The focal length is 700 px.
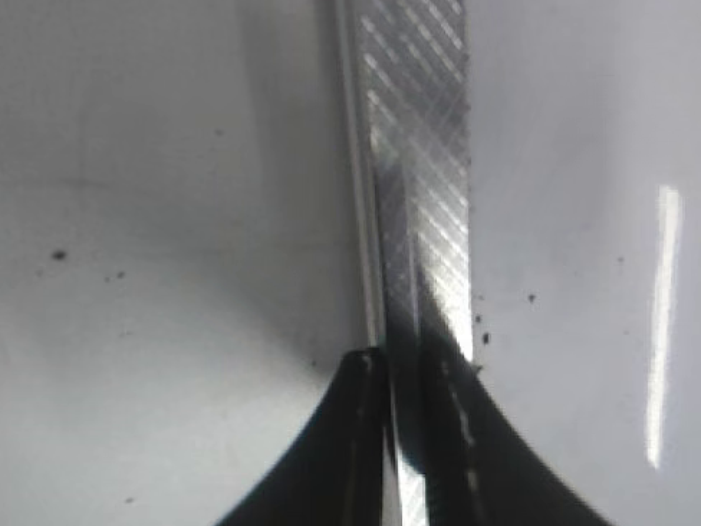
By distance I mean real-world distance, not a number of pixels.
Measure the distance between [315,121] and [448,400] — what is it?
4.4 cm

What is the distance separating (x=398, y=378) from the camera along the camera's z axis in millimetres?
113

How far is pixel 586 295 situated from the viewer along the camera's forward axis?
0.403ft

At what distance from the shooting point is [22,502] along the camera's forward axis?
126 millimetres

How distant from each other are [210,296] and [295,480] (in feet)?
0.13

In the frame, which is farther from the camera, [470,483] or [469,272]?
[469,272]

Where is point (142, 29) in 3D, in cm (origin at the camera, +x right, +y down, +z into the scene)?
(-2.8, -3.2, 9.5)

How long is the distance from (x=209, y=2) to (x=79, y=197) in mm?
34

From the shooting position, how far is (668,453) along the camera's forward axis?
14.1cm

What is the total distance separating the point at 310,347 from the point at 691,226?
0.07 metres

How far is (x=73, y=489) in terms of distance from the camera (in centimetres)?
12.6

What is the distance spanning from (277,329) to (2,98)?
5.2 centimetres

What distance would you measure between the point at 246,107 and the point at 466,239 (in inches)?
1.54

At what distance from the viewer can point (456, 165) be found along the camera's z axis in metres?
0.11

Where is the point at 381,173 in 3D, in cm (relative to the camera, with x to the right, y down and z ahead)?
(0.5, -1.3, 10.2)

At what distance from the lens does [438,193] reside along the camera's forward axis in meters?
0.11

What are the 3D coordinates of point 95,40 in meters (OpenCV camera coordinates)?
(-0.034, -0.030, 0.095)

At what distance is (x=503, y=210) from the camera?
0.374ft

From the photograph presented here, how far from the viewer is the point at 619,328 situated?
0.416ft

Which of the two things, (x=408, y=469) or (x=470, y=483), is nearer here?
(x=470, y=483)
